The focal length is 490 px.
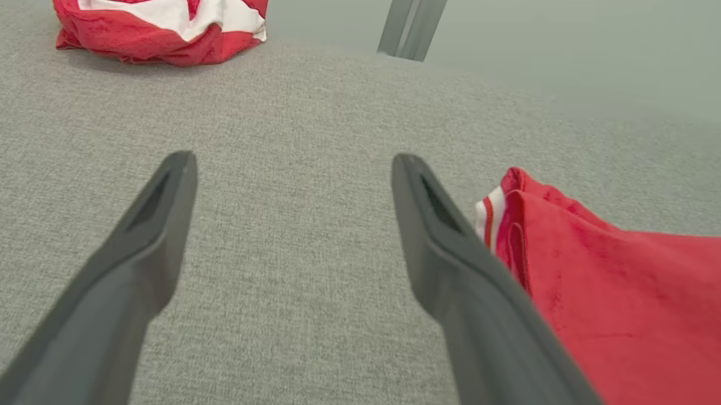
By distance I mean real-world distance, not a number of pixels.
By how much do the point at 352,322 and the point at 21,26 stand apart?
343 mm

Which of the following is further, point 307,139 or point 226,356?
point 307,139

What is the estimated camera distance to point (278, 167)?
27.7 centimetres

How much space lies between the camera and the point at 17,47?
0.307m

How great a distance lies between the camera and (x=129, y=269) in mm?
73

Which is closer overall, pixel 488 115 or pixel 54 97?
pixel 54 97

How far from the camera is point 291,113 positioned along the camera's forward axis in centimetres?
32.3

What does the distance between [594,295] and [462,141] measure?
6.23 inches

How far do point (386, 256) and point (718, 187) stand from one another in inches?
11.76

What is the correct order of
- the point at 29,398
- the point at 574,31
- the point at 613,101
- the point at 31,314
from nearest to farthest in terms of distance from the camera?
the point at 29,398, the point at 31,314, the point at 574,31, the point at 613,101

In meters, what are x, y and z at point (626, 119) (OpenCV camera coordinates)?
(0.239, -0.077, 0.474)

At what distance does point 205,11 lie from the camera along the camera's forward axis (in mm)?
324

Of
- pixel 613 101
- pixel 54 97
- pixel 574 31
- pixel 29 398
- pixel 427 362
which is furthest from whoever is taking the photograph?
pixel 613 101

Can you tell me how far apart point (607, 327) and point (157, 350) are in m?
0.175

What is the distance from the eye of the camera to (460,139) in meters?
0.354

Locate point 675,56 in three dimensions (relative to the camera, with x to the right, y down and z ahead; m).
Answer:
(0.503, -0.238, 0.836)

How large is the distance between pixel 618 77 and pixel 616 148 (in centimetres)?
52.2

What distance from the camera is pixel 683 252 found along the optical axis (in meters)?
0.244

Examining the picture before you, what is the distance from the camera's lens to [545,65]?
2.699 ft

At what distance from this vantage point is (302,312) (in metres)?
0.216

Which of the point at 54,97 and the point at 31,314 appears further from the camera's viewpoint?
the point at 54,97

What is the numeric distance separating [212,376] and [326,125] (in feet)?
0.604

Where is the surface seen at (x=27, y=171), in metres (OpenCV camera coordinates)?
(-0.170, -0.014, 0.225)
